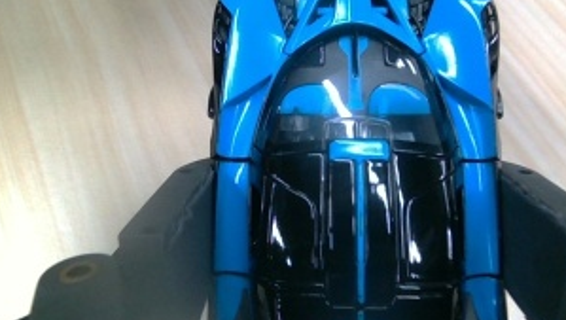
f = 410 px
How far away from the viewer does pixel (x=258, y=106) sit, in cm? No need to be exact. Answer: 8 cm
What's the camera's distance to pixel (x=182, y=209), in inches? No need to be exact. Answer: 3 in
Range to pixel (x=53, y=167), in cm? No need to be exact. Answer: 19 cm
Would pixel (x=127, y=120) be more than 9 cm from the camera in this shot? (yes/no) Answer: Yes
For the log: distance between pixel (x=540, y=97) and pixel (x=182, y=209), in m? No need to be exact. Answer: 0.17 m
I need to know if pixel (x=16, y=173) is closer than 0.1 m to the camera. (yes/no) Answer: No
